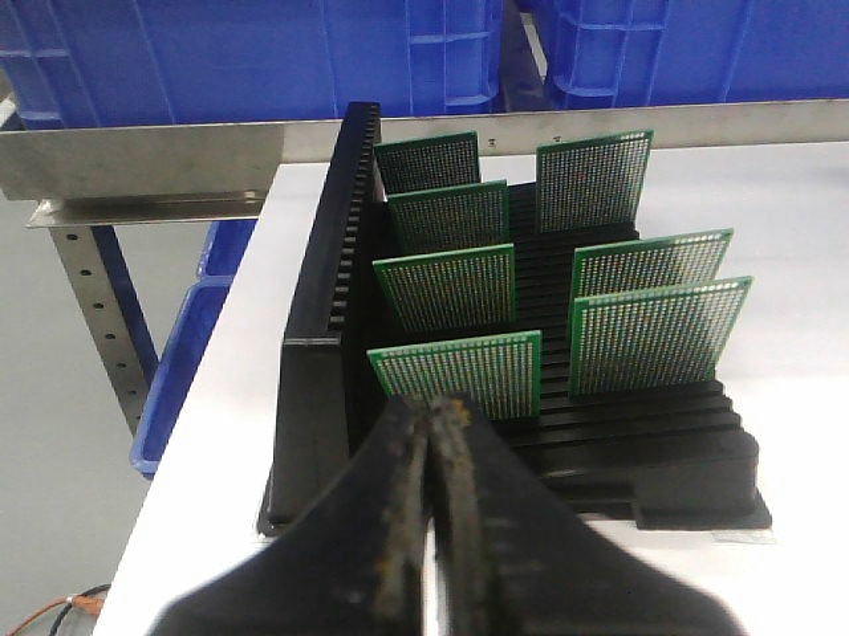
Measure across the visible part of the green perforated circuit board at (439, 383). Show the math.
True size ≈ 6.1 cm
Opposite edges: (385, 389), (540, 372)
Apparent size = sqrt((540 - 385)^2 + (389 - 372)^2) = 156 px
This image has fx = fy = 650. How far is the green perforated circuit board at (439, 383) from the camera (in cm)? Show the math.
Distance from the camera = focal length * true size / apparent size = 650 * 6.1 / 156 = 25.4 cm
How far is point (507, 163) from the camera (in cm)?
57.2
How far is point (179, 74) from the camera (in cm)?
54.3
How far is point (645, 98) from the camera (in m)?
0.564
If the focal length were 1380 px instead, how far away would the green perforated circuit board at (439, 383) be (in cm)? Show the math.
Distance from the camera = focal length * true size / apparent size = 1380 * 6.1 / 156 = 54.0 cm
